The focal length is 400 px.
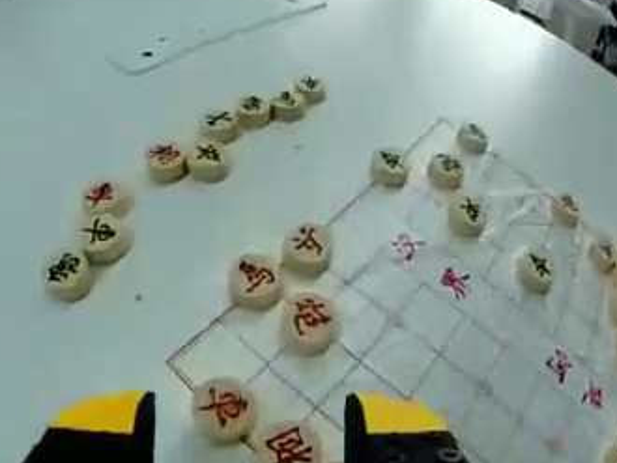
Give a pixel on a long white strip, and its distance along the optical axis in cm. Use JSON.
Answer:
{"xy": [214, 34], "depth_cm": 37.7}

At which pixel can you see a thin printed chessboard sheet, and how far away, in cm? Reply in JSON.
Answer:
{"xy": [462, 310], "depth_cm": 20.8}

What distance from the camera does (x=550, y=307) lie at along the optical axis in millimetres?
219

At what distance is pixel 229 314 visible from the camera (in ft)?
0.618

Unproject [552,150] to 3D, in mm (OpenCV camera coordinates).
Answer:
(250, -76, 336)

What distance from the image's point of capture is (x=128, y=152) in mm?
247

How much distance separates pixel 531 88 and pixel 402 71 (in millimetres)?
196

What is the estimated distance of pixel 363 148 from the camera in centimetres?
28.2

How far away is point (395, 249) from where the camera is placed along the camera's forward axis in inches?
8.94

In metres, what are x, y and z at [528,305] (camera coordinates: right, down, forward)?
(0.139, 0.046, 0.216)

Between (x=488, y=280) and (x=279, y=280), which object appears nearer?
(x=279, y=280)

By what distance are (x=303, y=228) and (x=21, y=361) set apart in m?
0.165

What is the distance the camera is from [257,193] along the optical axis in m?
0.239

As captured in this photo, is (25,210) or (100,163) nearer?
(25,210)

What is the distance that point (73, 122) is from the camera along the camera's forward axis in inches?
10.26

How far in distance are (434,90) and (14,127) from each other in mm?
388

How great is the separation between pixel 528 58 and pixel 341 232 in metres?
0.486

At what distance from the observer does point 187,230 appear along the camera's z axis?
215 millimetres

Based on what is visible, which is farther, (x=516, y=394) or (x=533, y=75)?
(x=533, y=75)
